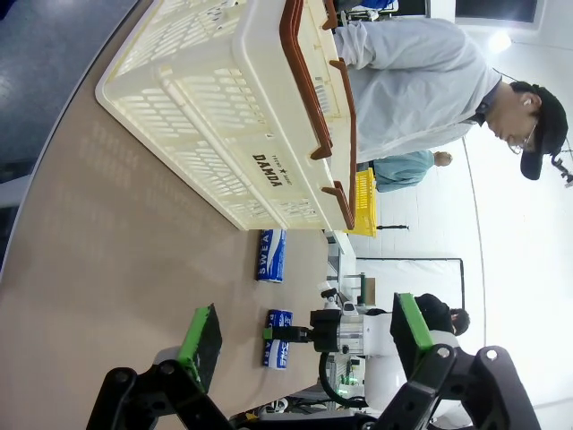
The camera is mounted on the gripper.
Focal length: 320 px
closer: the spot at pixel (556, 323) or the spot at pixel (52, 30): The spot at pixel (52, 30)
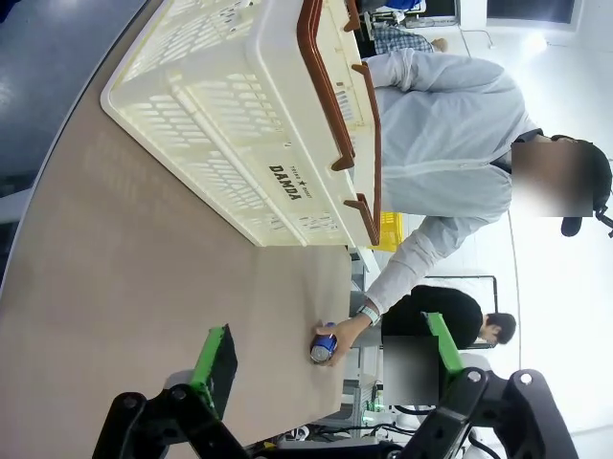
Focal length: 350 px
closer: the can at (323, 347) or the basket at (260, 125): The basket
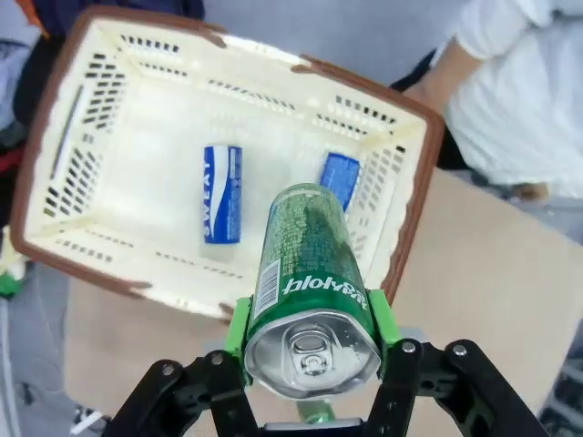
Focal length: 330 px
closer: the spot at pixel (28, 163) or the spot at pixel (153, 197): The spot at pixel (28, 163)
